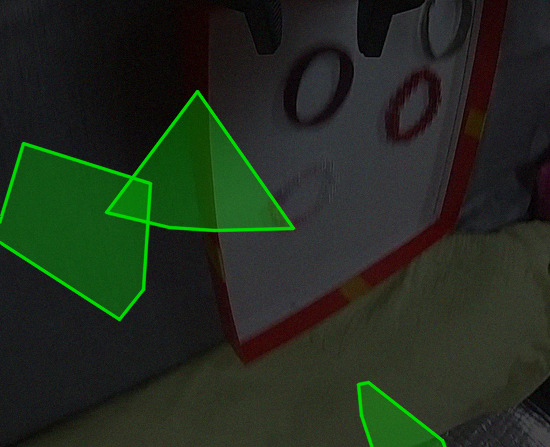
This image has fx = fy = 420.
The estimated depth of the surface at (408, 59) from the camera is 271mm.
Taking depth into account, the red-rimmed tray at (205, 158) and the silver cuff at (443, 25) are 211mm apart.
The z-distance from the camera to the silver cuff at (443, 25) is 274mm.
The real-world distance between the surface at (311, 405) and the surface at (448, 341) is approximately 150mm.
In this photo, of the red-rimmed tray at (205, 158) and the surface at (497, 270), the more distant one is the surface at (497, 270).
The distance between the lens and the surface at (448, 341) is 386mm.
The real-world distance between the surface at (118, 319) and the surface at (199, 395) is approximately 99mm.
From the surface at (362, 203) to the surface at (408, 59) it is 122mm.
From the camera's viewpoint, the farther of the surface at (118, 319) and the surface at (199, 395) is the surface at (199, 395).
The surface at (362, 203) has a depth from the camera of 338mm.
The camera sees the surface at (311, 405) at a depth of 346mm.
